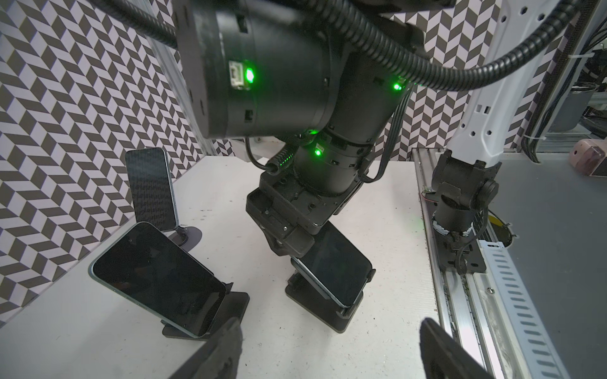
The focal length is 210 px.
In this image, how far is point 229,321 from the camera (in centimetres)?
8.5

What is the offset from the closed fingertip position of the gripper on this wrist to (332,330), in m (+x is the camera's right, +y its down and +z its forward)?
(0.011, 0.117, 0.211)

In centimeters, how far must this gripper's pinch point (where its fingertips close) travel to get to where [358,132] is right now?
10.7

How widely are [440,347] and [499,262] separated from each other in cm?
38.6

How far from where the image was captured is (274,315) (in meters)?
0.329

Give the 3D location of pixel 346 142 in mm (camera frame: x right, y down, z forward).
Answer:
(15, -41, 145)

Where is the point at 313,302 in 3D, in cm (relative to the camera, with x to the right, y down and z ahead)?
(-1.9, 14.0, 33.0)

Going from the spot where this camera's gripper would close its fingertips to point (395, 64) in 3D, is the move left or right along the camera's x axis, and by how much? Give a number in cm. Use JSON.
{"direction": "right", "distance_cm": 3.3}

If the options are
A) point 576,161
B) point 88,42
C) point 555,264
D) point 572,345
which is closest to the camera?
point 572,345

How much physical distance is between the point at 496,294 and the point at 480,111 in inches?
9.97

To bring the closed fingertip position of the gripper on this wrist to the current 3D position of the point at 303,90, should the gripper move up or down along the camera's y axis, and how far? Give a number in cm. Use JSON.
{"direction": "up", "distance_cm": 10.3}

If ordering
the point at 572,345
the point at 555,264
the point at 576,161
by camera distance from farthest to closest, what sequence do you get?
the point at 576,161, the point at 555,264, the point at 572,345

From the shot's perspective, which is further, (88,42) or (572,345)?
(88,42)

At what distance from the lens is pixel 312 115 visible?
11.4 centimetres

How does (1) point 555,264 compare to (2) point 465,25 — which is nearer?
(1) point 555,264

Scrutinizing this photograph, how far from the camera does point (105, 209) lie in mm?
507

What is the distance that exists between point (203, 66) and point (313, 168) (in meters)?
0.097

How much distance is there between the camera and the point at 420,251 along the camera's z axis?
390 millimetres

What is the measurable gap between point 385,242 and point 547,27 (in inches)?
13.67

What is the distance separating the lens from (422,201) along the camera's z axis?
0.482 m

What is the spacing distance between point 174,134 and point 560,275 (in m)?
0.967

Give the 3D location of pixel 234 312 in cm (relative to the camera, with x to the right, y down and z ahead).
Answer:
(-14.2, 15.6, 33.0)

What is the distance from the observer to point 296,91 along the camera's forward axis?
100 millimetres

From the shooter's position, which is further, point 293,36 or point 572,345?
point 572,345

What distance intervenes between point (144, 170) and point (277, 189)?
37.0 centimetres

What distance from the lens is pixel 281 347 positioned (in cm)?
29.6

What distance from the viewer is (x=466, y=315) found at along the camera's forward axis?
0.307 meters
